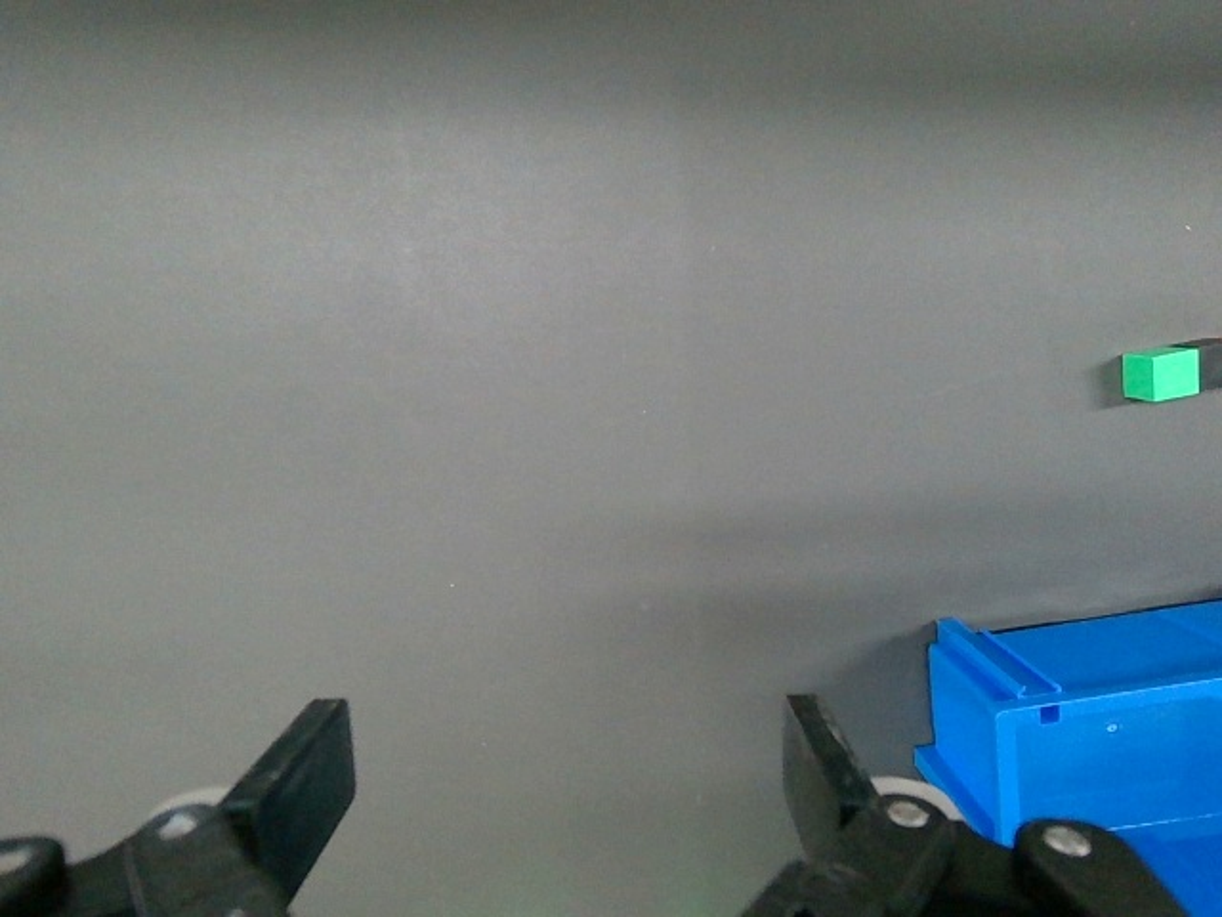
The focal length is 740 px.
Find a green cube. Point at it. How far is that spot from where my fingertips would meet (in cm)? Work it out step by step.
Where the fingertips would meet: at (570, 746), depth ≈ 16.4 cm
Green cube: at (1159, 373), depth ≈ 55.6 cm
Ahead = object depth - fingertip depth = 55.6 - 16.4 = 39.2 cm
Right of the fingertips ≈ 42.2 cm
Down from the fingertips ≈ -13.3 cm
Total distance = sqrt(ahead^2 + right^2 + down^2) = sqrt(39.2^2 + 42.2^2 + (-13.3)^2) = 59.1 cm
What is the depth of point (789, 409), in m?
0.59
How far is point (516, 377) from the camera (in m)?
0.58
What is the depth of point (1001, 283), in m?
0.58
